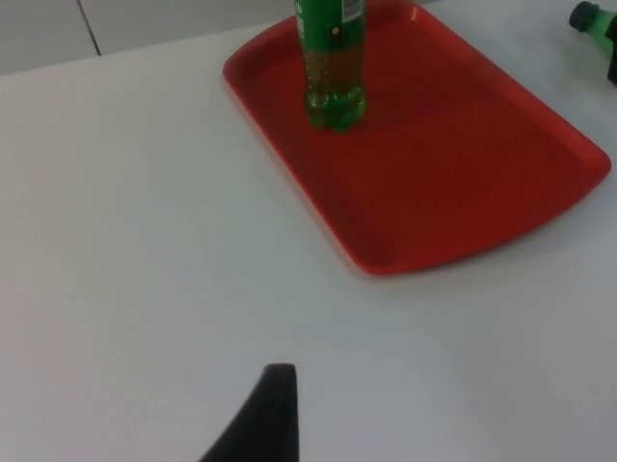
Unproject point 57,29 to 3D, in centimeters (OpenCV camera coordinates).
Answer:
(-28.1, -23.5, 65.8)

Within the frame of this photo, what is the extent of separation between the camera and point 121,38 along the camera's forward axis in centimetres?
68.7

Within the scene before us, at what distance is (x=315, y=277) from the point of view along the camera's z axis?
0.483 meters

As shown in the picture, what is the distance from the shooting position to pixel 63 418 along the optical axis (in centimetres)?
41.9

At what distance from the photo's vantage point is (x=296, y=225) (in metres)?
0.519

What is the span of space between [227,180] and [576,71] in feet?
1.285

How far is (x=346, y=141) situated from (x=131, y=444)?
334 millimetres

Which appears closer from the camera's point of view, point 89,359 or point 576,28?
point 89,359

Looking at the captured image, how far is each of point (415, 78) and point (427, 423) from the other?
38.4 cm

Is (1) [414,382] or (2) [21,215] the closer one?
(1) [414,382]

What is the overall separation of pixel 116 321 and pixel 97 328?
0.047 feet

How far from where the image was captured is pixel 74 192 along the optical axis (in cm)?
56.0

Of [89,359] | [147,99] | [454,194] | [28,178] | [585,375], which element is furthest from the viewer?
[147,99]

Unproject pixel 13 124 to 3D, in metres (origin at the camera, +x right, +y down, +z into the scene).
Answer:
(-0.315, -0.124, 0.629)

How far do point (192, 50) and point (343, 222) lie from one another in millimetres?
329

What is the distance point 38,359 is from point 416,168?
357mm

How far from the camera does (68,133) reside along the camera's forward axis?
0.615 m

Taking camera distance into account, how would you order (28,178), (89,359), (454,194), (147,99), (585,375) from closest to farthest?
(585,375)
(89,359)
(454,194)
(28,178)
(147,99)

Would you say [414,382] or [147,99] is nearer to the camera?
[414,382]

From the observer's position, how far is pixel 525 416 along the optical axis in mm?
401

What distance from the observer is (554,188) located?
1.728 ft

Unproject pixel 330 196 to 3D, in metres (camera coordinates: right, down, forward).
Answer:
(0.016, -0.041, 0.533)

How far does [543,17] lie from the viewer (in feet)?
2.326
